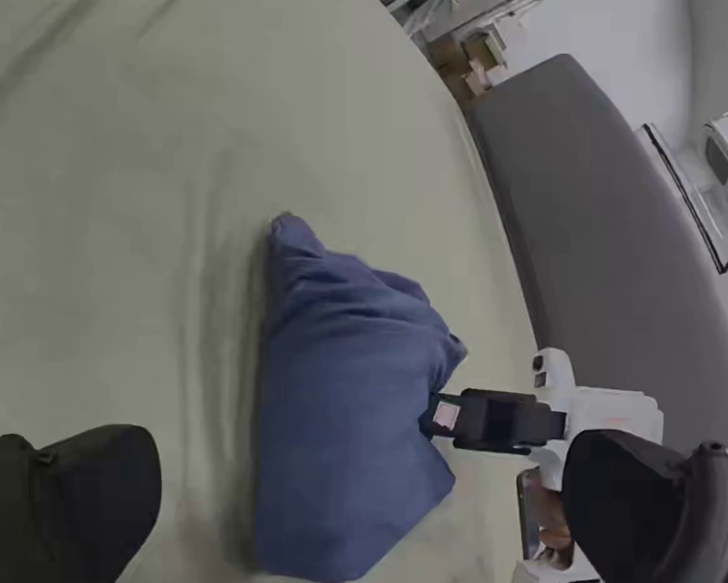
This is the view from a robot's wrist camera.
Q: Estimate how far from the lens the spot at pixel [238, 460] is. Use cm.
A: 16.9
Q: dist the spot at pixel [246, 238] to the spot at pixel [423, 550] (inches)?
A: 11.5
